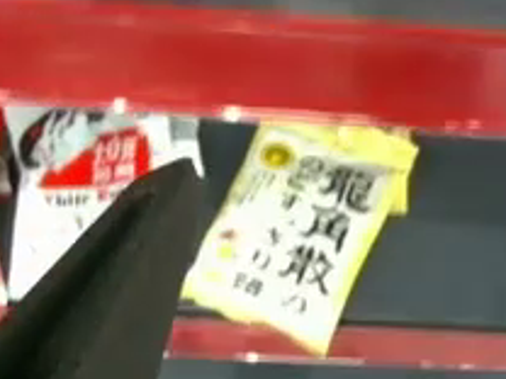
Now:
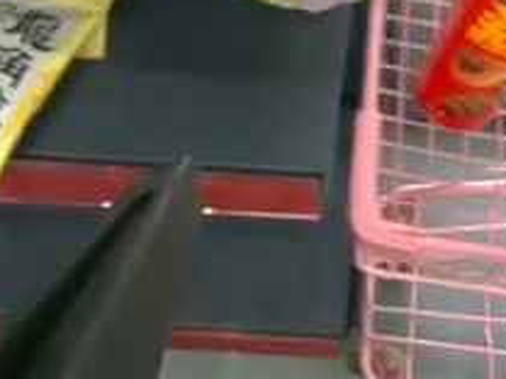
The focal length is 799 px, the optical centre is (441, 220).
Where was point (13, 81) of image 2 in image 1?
[335, 245]
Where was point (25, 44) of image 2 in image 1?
[342, 205]
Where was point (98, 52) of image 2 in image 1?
[403, 209]
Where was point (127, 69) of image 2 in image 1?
[433, 225]
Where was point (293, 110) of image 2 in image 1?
out of view
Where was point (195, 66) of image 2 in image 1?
[499, 221]
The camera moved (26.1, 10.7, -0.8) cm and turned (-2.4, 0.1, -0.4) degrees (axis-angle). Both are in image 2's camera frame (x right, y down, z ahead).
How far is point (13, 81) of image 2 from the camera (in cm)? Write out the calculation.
Same point in image 1: (335, 245)
Lens distortion: small
Without the rotation = (335, 245) rotated by (2.4, -0.1, 0.4) degrees = (334, 211)
Shift in x = 334 − 13 = 321 px
Pixels from centre = 334 − 441 = -107 px
Depth = (focal length × move right − pixels from centre × move ahead) / shift = (799 × 26.1 − (-107) × (-0.8)) / 321 = (20853.9 − 85.6) / 321 = 20768.3 / 321 = 64.7 cm
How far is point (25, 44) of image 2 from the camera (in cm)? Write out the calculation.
Same point in image 1: (342, 205)
Lens distortion: small
Without the rotation = (342, 205) rotated by (2.4, -0.1, 0.4) degrees = (341, 171)
Shift in x = 341 − 25 = 316 px
Pixels from centre = 341 − 441 = -100 px
Depth = (focal length × move right − pixels from centre × move ahead) / shift = (799 × 26.1 − (-100) × (-0.8)) / 316 = (20853.9 − 80) / 316 = 20773.9 / 316 = 65.7 cm
